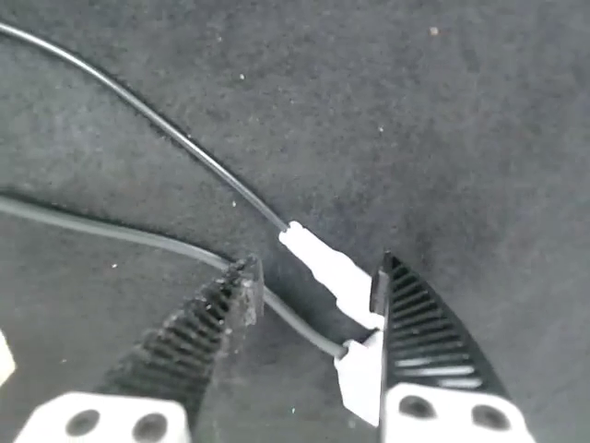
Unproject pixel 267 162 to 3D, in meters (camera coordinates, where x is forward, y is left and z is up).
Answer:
(0.130, 0.007, 0.016)

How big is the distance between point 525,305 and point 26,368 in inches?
7.54

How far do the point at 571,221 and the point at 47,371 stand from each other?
0.199 m

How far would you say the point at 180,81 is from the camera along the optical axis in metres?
0.116

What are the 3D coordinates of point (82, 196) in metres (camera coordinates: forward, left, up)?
(0.127, 0.062, 0.006)

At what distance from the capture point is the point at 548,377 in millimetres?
190

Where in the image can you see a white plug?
[331,269]

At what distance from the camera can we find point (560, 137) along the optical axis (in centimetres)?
13.8

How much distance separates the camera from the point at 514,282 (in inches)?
6.42

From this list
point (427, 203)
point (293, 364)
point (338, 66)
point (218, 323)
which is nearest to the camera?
point (218, 323)

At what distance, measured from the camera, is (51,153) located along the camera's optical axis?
0.120 meters

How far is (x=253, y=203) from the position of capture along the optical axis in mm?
134

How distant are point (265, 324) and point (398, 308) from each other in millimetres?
68

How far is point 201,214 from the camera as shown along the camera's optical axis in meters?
0.134

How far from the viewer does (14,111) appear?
0.114 meters

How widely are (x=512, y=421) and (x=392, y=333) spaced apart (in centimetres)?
2.8

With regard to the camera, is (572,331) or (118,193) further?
(572,331)

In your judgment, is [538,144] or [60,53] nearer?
[60,53]
